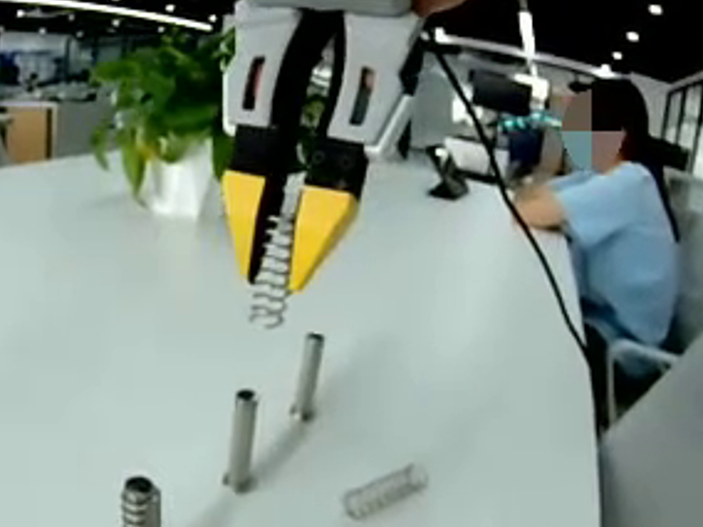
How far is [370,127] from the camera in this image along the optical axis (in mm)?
208

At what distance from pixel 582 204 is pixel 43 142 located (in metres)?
4.544

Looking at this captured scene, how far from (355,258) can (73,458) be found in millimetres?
483

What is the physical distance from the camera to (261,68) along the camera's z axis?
0.219 metres

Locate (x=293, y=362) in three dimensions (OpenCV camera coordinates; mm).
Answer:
(-44, 76, 397)

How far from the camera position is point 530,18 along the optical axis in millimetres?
5570

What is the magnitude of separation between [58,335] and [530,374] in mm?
406

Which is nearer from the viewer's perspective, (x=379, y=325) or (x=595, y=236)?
(x=379, y=325)

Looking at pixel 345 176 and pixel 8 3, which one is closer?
pixel 345 176

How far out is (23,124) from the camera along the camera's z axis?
3.979m

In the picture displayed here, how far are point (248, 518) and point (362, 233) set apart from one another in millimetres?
605

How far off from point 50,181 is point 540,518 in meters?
0.982

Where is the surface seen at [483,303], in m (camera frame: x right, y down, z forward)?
(0.159, 0.044, 0.611)

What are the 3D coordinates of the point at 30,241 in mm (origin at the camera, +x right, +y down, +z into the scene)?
(-390, -36, 558)

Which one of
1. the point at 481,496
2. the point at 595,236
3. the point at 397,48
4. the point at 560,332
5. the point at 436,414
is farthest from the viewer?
the point at 595,236

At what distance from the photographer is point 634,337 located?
111.0 cm

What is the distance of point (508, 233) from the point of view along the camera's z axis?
1.039 m

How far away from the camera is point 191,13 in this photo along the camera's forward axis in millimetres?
5834

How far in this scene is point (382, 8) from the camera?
0.196 m

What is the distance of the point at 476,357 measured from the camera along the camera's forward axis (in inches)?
18.29

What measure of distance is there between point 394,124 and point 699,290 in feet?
4.899

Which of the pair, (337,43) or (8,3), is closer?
(337,43)

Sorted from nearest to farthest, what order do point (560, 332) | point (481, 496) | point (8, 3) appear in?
point (481, 496), point (560, 332), point (8, 3)
